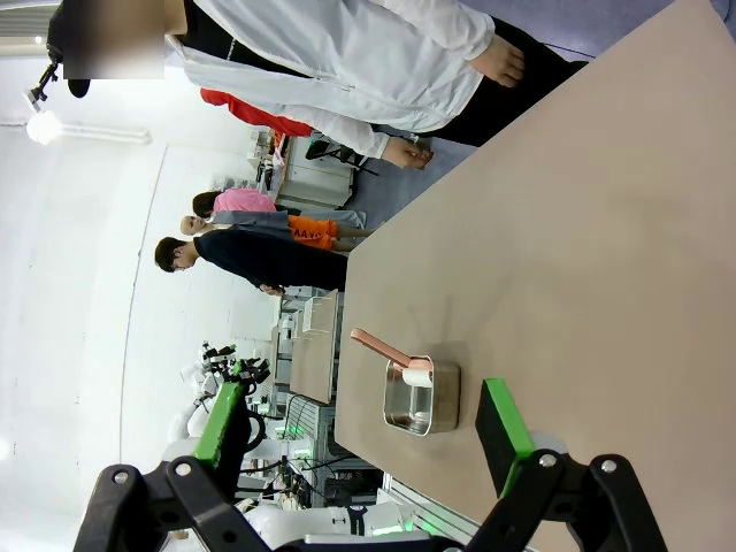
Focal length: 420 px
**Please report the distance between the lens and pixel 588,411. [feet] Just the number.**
1.3

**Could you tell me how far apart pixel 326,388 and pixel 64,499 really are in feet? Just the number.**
12.9

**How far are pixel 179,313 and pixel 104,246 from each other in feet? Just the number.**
3.8

